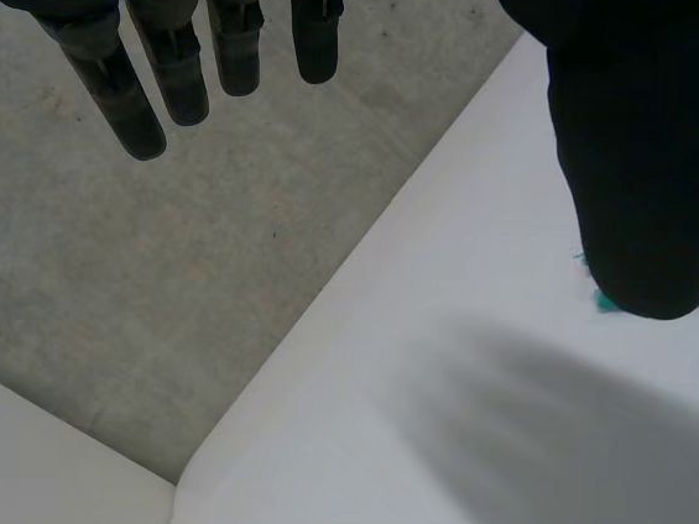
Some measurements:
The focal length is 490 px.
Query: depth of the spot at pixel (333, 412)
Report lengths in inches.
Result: Around 16.6 inches
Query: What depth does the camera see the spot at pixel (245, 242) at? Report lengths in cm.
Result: Around 65.2 centimetres
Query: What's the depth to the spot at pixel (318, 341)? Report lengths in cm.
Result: Around 55.8 centimetres
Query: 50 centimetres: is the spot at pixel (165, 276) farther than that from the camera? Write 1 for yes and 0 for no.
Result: 1
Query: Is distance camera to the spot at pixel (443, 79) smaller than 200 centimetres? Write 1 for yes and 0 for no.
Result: 1
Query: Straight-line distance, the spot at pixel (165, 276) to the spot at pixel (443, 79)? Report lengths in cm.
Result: Around 47.2 centimetres
